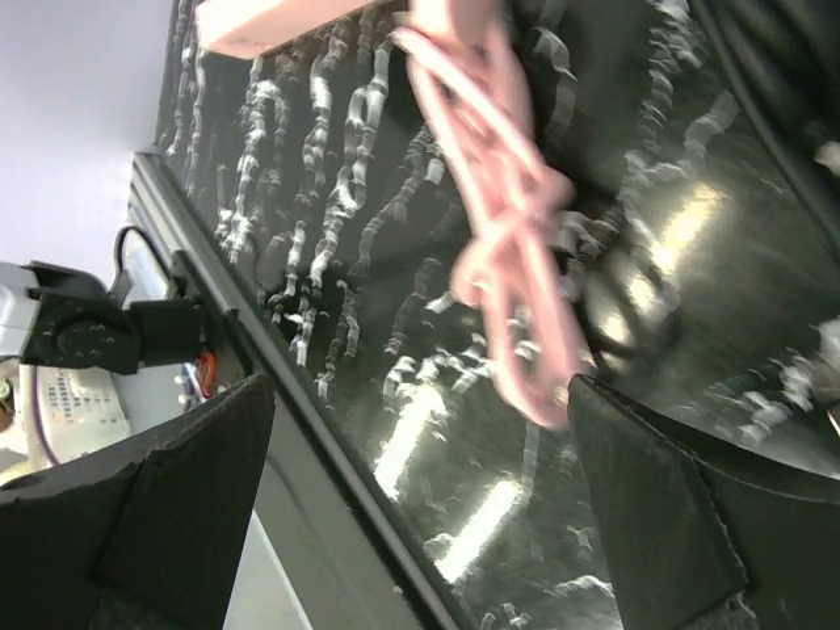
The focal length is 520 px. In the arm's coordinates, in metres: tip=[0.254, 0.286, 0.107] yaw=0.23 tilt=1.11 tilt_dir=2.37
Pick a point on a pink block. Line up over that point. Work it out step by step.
Pink block: at (246, 29)
Spot straight below the gripper: (510, 374)
Error right in the image ≈ -0.222 m
Error up in the image ≈ 0.211 m
Image right, in the arm's axes = (cos(yaw), sin(yaw)) = (cos(0.23), sin(0.23)) = (0.974, 0.228)
Image up, in the arm's axes = (-sin(yaw), cos(yaw)) = (-0.228, 0.974)
Move = error right × image right + error up × image up = -0.222 × (0.974, 0.228) + 0.211 × (-0.228, 0.974) = (-0.264, 0.155) m
New position = tip + move = (0.254, 0.286) + (-0.264, 0.155) = (-0.010, 0.441) m
Length of the move = √((-0.264)² + 0.155²) = 0.306 m
Lined up already (within 0.02 m)? 0.306 ≥ 0.02, so no
